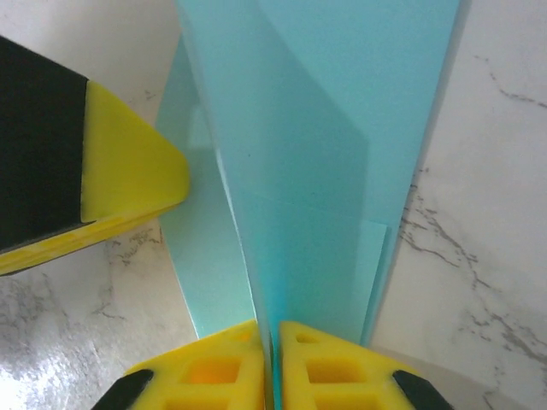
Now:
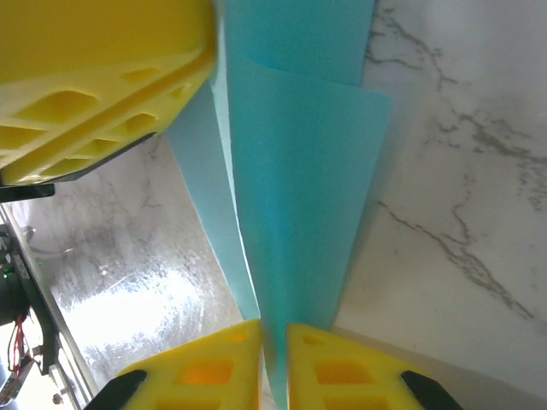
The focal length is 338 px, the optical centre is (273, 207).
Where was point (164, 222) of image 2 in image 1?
[124, 339]
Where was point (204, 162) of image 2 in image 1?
[204, 289]
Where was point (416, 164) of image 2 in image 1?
[446, 346]
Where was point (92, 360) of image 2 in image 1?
out of view
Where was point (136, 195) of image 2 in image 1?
[86, 298]
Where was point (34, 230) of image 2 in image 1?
out of view
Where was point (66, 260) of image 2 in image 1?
out of view
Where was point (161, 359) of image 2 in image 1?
on the gripper
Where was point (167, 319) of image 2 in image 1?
out of view
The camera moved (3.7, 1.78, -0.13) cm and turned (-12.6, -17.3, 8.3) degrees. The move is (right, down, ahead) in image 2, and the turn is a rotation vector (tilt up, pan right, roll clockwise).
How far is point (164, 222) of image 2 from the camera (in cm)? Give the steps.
Same point in image 1: (124, 339)
Lens distortion: small
With the camera's turn undone = (124, 339) rotated by (12.6, 17.3, -8.3) degrees = (252, 263)
Shift in x = 252 - 164 = 88 px
Pixels from centre = 252 - 273 = -21 px
Depth = (focal length * move right - pixels from centre * move ahead) / shift = (338 * 3.7 - (-21) * (-0.13)) / 88 = (1250.6 - 2.73) / 88 = 1247.87 / 88 = 14.2 cm
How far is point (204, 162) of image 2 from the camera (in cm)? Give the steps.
Same point in image 1: (204, 289)
Lens distortion: small
With the camera's turn undone = (204, 289) rotated by (12.6, 17.3, -8.3) degrees = (314, 214)
Shift in x = 314 - 204 = 110 px
Pixels from centre = 314 - 273 = 41 px
Depth = (focal length * move right - pixels from centre * move ahead) / shift = (338 * 3.7 - 41 * (-0.13)) / 110 = (1250.6 - (-5.33)) / 110 = 1255.93 / 110 = 11.4 cm
